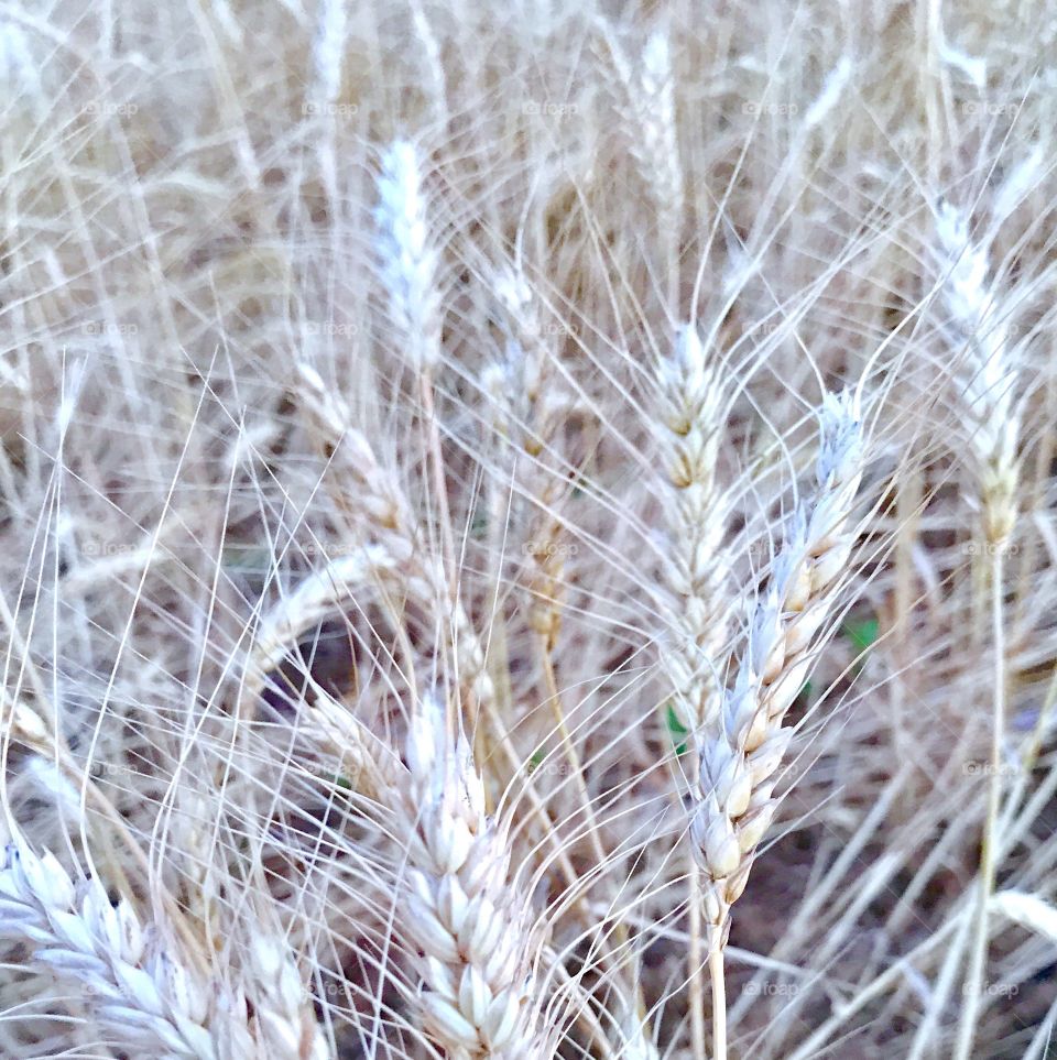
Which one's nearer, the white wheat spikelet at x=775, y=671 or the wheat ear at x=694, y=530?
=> white wheat spikelet
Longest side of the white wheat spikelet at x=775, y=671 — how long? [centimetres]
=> 8.8
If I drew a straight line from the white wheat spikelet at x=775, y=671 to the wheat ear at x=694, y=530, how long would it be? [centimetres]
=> 4.1
